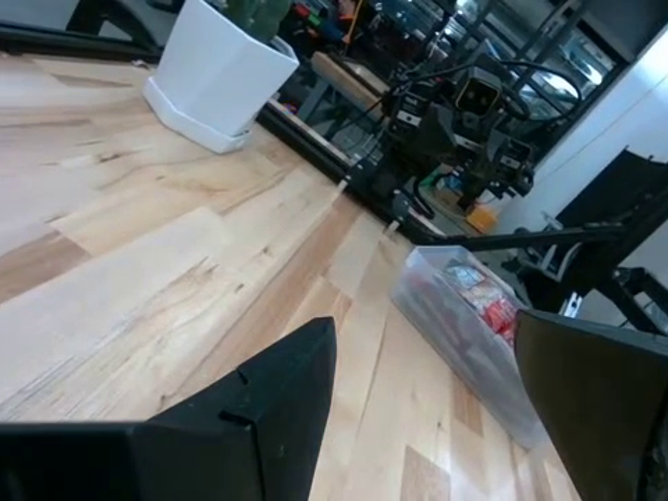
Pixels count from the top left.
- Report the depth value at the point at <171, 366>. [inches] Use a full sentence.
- In camera coordinates, the point at <171, 366> has a depth of 11.0in.
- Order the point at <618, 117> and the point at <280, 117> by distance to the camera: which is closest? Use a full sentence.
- Checking the point at <618, 117> against the point at <280, 117>, the one with less depth is the point at <280, 117>.
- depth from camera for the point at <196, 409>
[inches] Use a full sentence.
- The image puts the point at <196, 409> at a depth of 2.5in.
